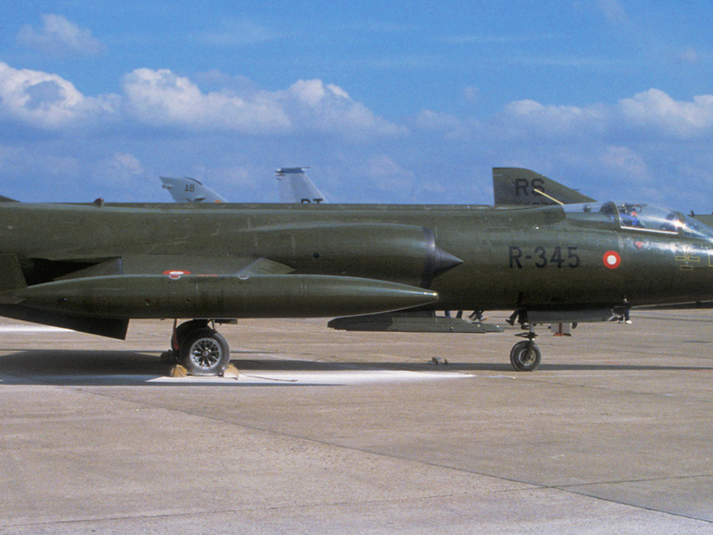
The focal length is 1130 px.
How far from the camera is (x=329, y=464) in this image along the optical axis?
884 cm

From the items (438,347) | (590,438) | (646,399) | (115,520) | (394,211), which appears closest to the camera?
(115,520)

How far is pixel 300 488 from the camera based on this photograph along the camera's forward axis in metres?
7.92

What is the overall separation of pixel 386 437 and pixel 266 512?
318 centimetres

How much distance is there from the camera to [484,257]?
52.8 ft

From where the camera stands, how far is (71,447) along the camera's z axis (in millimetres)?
9425

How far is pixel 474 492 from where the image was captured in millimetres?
7865

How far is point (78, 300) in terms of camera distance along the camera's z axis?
1409cm

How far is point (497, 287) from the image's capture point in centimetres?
1625

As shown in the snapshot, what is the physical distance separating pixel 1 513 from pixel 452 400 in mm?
6976

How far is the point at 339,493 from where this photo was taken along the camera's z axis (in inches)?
306

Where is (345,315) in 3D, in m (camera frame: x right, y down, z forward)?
(-0.15, 0.63, 14.82)

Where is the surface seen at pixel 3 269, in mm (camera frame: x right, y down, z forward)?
(-4817, 25, 15232)

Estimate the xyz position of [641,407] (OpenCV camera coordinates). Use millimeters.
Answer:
(3137, 1544, 12611)

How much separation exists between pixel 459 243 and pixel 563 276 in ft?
5.15

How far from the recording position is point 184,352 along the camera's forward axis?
50.7 feet

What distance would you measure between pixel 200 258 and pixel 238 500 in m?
8.16

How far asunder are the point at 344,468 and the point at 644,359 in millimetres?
11757

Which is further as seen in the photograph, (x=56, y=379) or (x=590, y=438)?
(x=56, y=379)

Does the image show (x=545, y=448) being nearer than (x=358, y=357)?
Yes

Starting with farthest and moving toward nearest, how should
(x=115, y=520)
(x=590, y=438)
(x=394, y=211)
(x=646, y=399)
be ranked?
(x=394, y=211) > (x=646, y=399) > (x=590, y=438) > (x=115, y=520)

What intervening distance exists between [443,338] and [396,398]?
427 inches

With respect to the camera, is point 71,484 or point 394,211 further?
point 394,211
